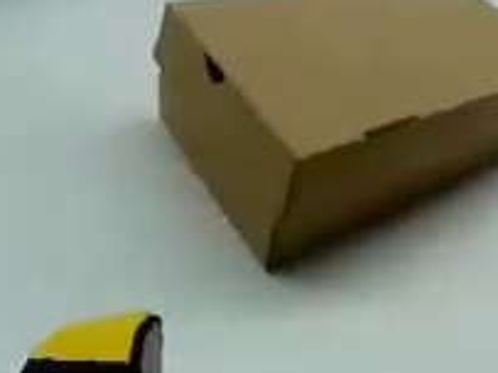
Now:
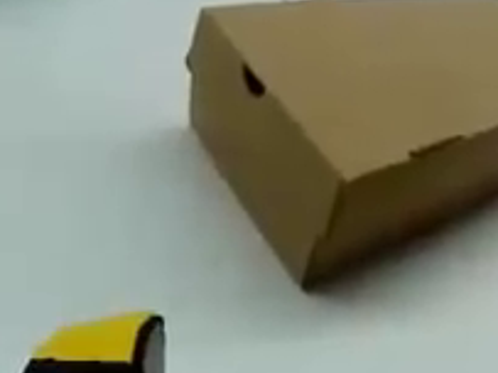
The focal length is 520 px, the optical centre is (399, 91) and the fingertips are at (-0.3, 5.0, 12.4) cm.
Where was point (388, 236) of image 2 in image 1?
[354, 219]
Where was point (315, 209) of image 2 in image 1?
[273, 189]
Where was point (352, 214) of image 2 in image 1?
[309, 194]
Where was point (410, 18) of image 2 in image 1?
[370, 8]
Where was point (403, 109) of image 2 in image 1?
[361, 93]
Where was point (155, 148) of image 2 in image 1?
[126, 140]
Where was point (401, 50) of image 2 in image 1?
[359, 38]
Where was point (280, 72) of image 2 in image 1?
[241, 60]
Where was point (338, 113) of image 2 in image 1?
[296, 97]
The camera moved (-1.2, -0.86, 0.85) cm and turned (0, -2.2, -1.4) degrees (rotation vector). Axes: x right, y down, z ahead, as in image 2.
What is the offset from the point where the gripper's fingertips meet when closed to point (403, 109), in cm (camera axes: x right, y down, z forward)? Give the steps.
Same point in image 1: (361, 93)
Lens distortion: small
Without the rotation = (361, 93) rotated by (0, 2.2, 1.4) degrees = (381, 92)
Shift in x = 381 - 403 = -22 px
Pixels from centre = 381 - 399 = -18 px
Depth = (focal length * move right - pixels from centre * move ahead) / shift = (520 * (-1.2) - (-18) * 0.85) / (-22) = (-624 - (-15.3)) / (-22) = -608.7 / (-22) = 27.7 cm
Right of the camera = (x - centre x) * depth / focal length = (403 - 399) * 27.7 / 520 = 0.2 cm
Down from the camera = (y - centre y) * depth / focal length = (109 - 91) * 27.7 / 520 = 1.0 cm
From the fingertips = (right, down, depth) - fingertips = (0.2, 1.0, 27.7) - (-0.3, 5.0, 12.4) = (0.5, -4.0, 15.3) cm
Between the fingers? no
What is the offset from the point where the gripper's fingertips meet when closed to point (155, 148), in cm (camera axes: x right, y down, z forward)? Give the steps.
Same point in image 1: (126, 140)
Lens distortion: large, but it has little effect on this depth
Without the rotation = (126, 140) rotated by (0, 2.2, 1.4) degrees = (150, 133)
Shift in y = 133 - 148 = -15 px
Pixels from centre = 133 - 91 = 42 px
Depth = (focal length * move down - pixels from centre * move ahead) / shift = (520 * (-0.86) - 42 * 0.85) / (-15) = (-447.2 - 35.7) / (-15) = -482.9 / (-15) = 32.2 cm
Right of the camera ≈ -16.4 cm
Down from the camera ≈ 3.8 cm
From the fingertips = (right, down, depth) - fingertips = (-16.4, 3.8, 32.2) - (-0.3, 5.0, 12.4) = (-16.1, -1.2, 19.8) cm
Between the fingers? no
